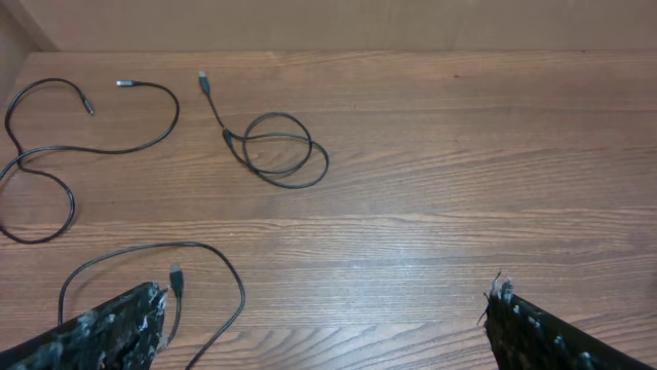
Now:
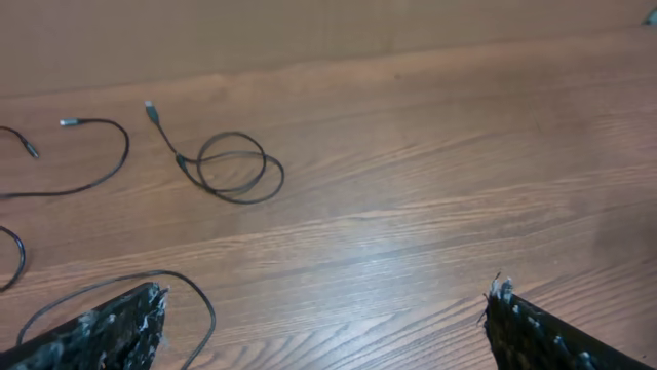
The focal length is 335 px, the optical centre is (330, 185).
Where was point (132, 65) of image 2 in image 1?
[191, 33]
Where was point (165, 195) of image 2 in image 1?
[209, 168]
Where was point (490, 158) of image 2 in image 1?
[545, 176]
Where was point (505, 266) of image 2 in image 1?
[547, 293]
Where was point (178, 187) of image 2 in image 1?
[221, 162]
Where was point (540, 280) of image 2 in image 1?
[584, 313]
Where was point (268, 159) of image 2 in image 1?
[314, 146]
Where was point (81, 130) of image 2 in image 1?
[135, 92]
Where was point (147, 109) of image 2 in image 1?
[200, 79]
